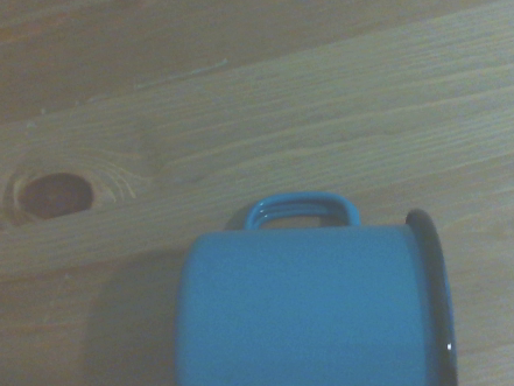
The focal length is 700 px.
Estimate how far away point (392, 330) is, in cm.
20.1
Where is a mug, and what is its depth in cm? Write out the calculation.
Location: (317, 344)
Endpoints: (176, 321), (451, 321)
Size in the image = 451 - 176 = 275 px
Real size ≈ 8.0 cm
Depth = focal length · real size / size in the image = 700 · 8.0 / 275 = 20.4 cm
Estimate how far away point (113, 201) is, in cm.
30.7
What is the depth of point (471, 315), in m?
0.286
